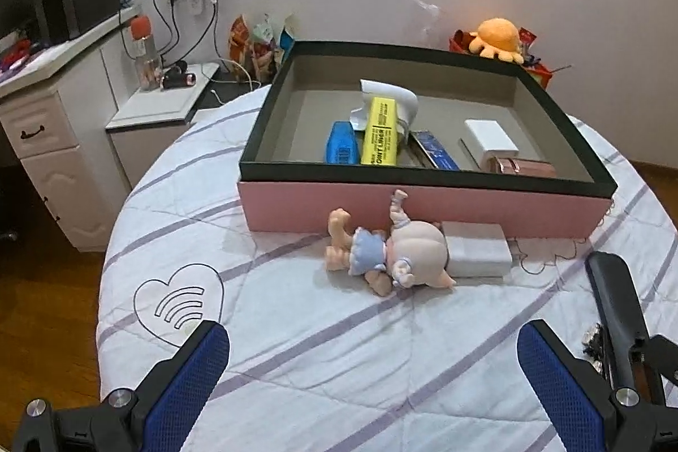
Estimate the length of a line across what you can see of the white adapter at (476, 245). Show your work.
Real span ≈ 3.9 cm
Edges: (476, 223), (478, 278)
Span in pixels = √((478 - 476)² + (278 - 223)²) = 55 px
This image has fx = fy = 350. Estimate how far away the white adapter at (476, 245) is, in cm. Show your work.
Distance from the camera = focal length × real span / span in pixels = 350 × 3.9 / 55 = 24.8 cm
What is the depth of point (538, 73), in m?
1.001
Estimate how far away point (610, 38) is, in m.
1.091
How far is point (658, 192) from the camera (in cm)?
159.1
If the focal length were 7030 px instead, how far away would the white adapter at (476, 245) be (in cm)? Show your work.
Distance from the camera = focal length × real span / span in pixels = 7030 × 3.9 / 55 = 498.5 cm
